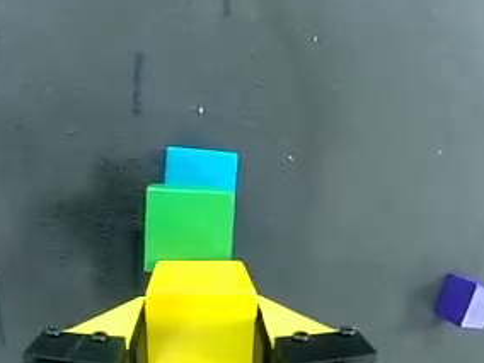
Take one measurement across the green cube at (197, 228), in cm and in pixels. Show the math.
Real span ≈ 2.9 cm
Endpoints: (147, 227), (232, 230)
Apparent span = √((232 - 147)² + (230 - 227)²) = 85 px
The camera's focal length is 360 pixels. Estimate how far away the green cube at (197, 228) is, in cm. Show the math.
Depth = focal length × real span / apparent span = 360 × 2.9 / 85 = 12.3 cm
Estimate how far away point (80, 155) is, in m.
0.175
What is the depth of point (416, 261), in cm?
19.2
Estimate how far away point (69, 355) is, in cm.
7.0
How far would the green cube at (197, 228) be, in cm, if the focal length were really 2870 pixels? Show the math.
Depth = focal length × real span / apparent span = 2870 × 2.9 / 85 = 97.9 cm
